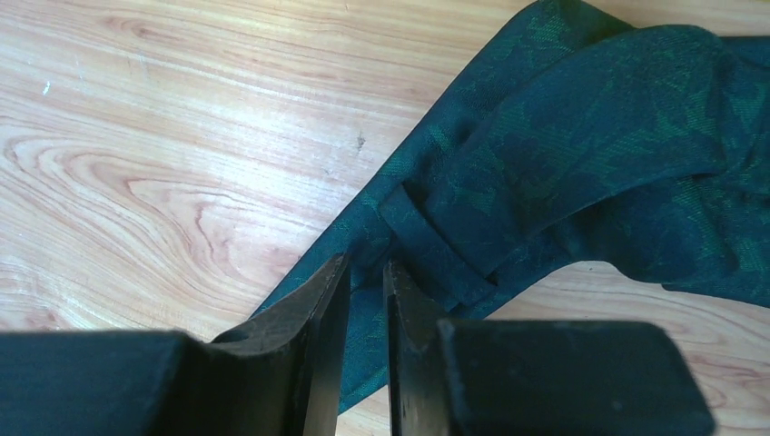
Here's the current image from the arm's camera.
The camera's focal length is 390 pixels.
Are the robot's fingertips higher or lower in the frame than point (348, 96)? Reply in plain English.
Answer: The robot's fingertips are lower in the frame.
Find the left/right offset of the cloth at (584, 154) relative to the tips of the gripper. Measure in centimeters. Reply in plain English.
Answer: In the left-right direction, the cloth is displaced from the claw by 6.4 centimetres to the right.
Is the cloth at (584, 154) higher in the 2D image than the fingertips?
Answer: Yes.
